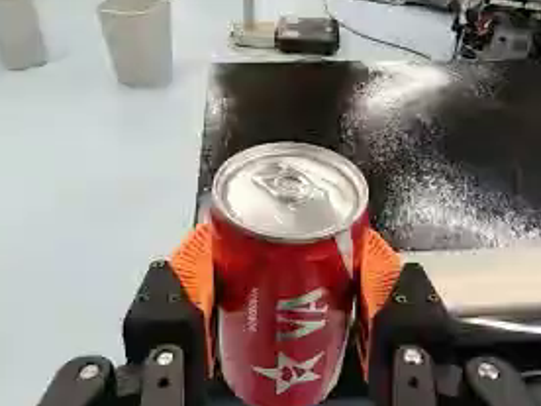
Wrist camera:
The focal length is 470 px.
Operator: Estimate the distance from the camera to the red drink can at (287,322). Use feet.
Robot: ~0.6 ft
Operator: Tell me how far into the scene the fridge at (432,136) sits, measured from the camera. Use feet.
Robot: ~1.6 ft
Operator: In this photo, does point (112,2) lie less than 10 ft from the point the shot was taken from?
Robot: Yes
